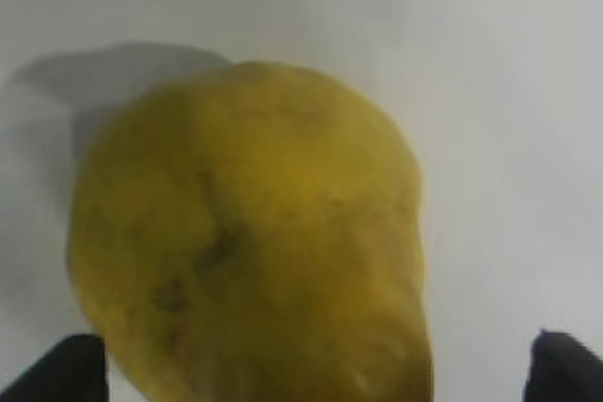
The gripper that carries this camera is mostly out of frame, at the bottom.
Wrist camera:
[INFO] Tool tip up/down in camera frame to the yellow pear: Up.
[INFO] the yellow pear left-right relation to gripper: Left.
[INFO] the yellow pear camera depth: 12.1 cm.
